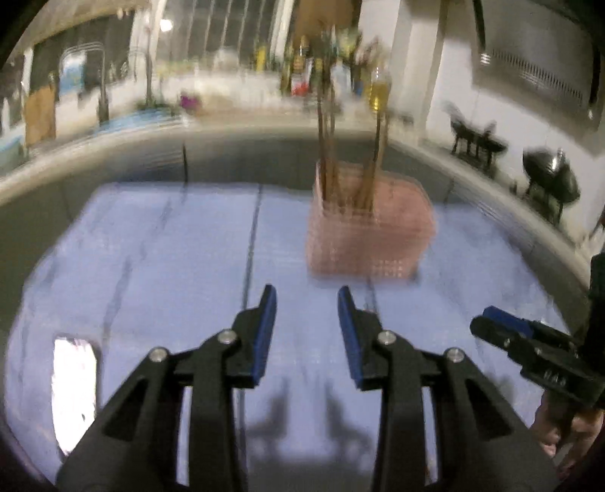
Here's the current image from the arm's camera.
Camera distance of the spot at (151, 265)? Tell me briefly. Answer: The spot at (151, 265) is at a depth of 255 millimeters.
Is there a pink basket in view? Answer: Yes, there is.
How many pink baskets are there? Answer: There is one pink basket.
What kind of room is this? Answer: A kitchen.
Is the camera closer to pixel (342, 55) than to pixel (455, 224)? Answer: No
